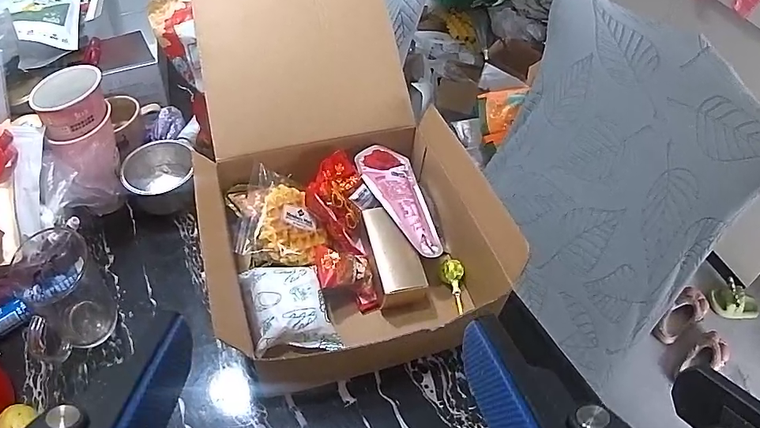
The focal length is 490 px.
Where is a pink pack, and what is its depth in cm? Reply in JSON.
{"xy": [400, 193], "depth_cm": 50.7}
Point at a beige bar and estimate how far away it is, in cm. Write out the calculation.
Pixel: (393, 260)
Edges: (386, 213), (407, 305)
Apparent span = sqrt((407 - 386)^2 + (305 - 213)^2) = 94 px
Physical span ≈ 9.7 cm
Depth = focal length * physical span / apparent span = 490 * 9.7 / 94 = 50.6 cm
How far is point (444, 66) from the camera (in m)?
1.74
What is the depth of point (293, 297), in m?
0.44
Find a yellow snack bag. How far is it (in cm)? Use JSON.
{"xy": [282, 221], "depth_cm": 47.8}
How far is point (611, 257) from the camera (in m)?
0.64
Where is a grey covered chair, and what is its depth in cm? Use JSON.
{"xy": [641, 169], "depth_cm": 60.1}
